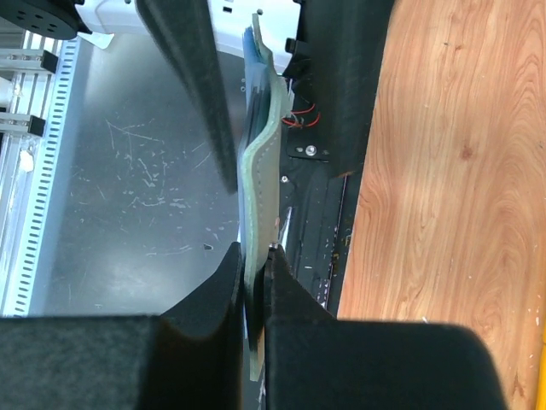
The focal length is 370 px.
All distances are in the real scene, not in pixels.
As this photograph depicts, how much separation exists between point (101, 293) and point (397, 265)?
0.43 meters

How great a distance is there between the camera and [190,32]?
0.282ft

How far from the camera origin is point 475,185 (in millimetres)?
421

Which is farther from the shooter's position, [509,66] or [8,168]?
[8,168]

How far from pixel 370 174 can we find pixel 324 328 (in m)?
0.44

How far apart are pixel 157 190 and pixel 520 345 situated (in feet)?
1.62

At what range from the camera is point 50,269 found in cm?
58.3

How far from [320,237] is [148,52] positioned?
0.39 metres

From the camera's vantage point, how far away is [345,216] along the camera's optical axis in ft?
1.51

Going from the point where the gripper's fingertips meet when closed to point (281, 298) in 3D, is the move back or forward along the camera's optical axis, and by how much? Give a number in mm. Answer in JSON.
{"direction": "back", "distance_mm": 61}

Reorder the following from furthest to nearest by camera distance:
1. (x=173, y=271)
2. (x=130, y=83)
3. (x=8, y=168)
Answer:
(x=8, y=168), (x=130, y=83), (x=173, y=271)

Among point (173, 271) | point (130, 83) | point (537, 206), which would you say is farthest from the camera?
point (130, 83)

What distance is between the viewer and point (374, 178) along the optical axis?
0.45 m

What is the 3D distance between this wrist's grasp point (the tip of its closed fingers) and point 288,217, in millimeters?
328

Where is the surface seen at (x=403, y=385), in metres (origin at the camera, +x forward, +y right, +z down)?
(0.030, 0.011, 0.015)

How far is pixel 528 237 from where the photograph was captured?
0.40 metres

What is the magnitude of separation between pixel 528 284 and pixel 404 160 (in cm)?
19.1

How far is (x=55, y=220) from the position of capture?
58.9 centimetres

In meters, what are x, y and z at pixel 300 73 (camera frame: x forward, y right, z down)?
(0.363, 0.028, -0.130)

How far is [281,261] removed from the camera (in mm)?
119

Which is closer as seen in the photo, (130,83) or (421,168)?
(421,168)

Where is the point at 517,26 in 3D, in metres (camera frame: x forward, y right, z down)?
(0.423, 0.287, -0.210)

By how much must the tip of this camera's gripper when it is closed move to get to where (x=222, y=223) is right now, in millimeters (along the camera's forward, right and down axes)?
(355, -64, 6)

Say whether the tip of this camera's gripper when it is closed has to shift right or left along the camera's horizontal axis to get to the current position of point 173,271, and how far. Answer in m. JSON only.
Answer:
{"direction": "left", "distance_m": 0.135}

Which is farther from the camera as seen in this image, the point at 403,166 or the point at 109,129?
the point at 109,129

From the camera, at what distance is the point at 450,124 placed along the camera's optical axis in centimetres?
43.5

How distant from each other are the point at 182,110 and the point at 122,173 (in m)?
0.13
